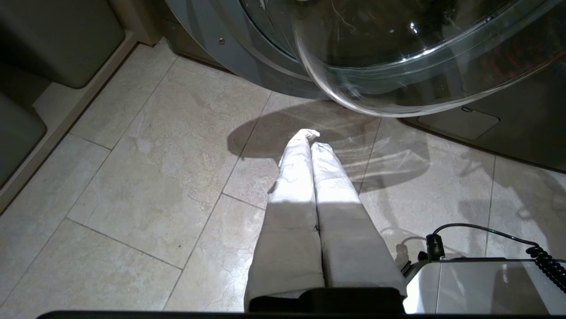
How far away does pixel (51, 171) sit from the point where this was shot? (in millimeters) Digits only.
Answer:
767
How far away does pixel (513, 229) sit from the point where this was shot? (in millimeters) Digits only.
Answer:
723
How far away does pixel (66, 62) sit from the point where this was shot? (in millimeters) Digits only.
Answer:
740
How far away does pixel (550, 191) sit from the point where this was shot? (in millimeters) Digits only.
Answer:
764
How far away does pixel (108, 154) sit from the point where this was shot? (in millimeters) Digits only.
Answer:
785
